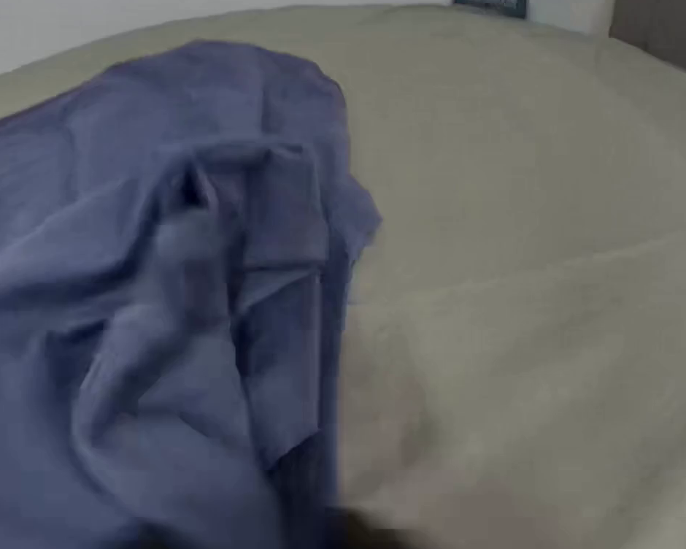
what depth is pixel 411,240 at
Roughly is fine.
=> 19 centimeters
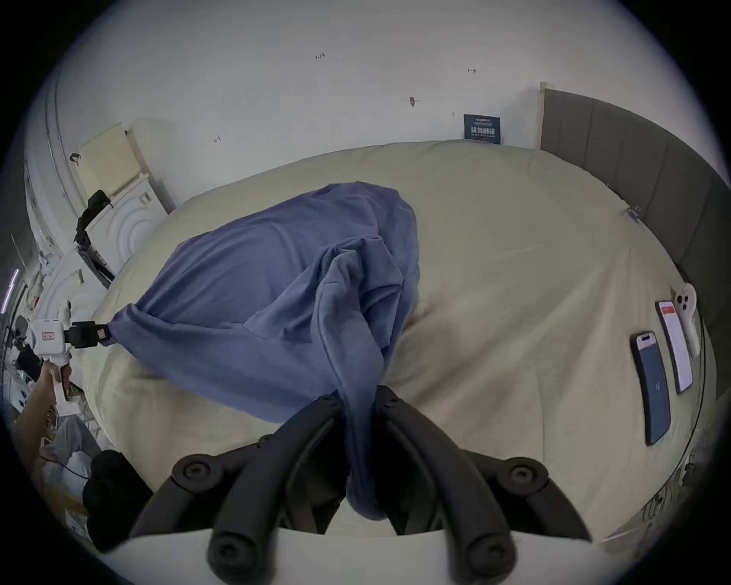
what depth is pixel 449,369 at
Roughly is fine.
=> 18 centimeters
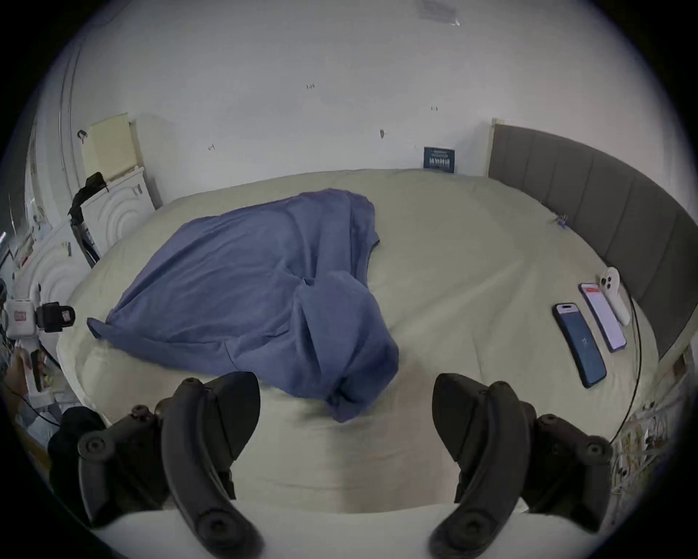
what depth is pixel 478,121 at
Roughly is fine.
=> 73 centimeters
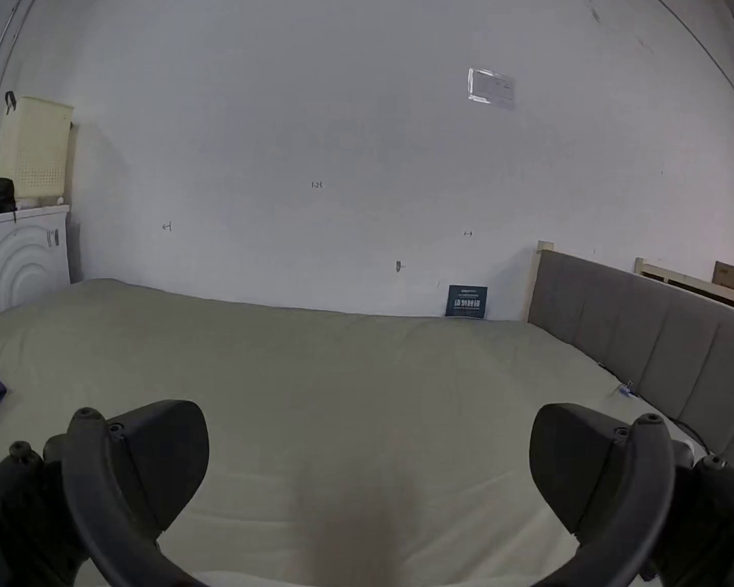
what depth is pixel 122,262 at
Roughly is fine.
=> 103 centimeters
